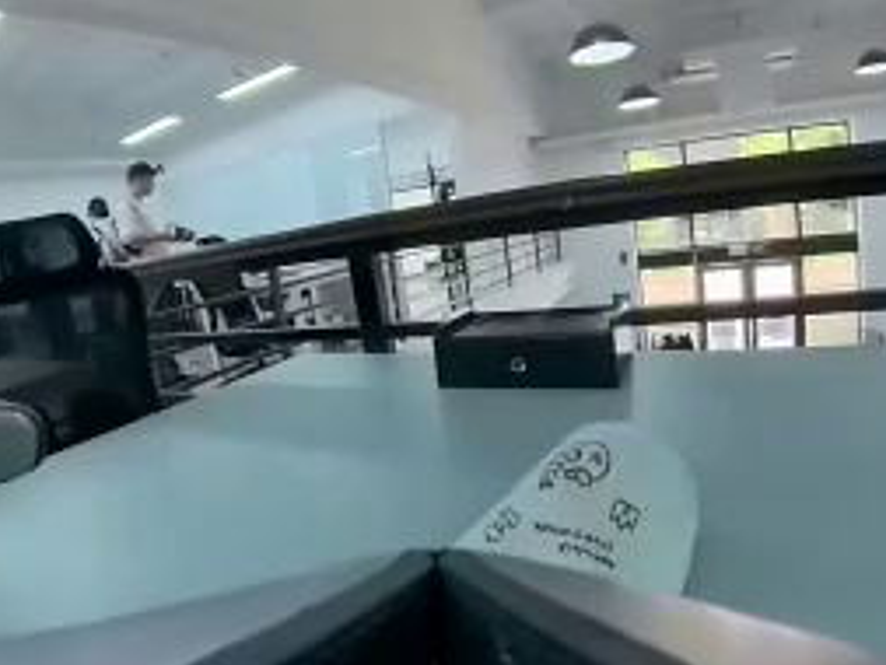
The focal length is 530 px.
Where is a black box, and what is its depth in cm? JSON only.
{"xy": [548, 348], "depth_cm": 65.5}
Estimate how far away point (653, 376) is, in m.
0.648
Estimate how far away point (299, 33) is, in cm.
325.1
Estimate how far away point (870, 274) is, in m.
5.021
